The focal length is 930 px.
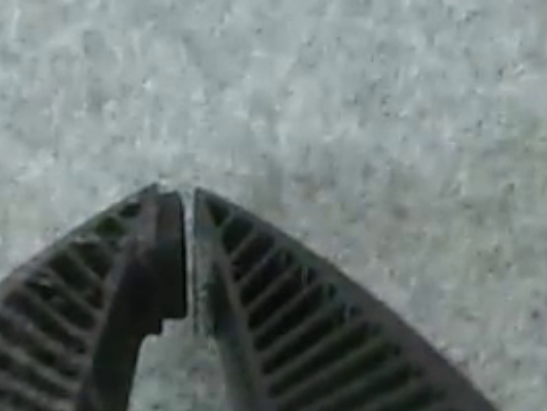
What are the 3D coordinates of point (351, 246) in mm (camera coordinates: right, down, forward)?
(12, 6, 142)

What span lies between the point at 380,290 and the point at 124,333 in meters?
0.05

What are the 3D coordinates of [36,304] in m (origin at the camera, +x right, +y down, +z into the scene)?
(-0.027, 0.011, 0.106)

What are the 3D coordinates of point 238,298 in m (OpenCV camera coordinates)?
(-0.004, 0.011, 0.113)

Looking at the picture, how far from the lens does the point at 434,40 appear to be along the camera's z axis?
0.464 ft

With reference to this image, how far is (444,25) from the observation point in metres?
0.14

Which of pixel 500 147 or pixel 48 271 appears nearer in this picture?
pixel 48 271

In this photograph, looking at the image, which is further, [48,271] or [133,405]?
[133,405]

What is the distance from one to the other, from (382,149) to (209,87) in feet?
0.09

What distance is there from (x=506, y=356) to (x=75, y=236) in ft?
0.23

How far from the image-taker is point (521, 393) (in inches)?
5.78

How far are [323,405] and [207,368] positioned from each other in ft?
0.15

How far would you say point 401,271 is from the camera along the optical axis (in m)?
0.14

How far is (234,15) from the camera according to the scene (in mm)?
137

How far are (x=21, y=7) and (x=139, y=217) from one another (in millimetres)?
37

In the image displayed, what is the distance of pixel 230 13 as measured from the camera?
13.7cm

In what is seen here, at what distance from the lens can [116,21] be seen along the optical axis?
0.14 meters

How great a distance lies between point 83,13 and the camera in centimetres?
13.4

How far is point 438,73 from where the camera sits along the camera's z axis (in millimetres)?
142

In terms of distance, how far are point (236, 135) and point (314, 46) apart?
0.058 feet

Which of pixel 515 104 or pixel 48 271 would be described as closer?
pixel 48 271
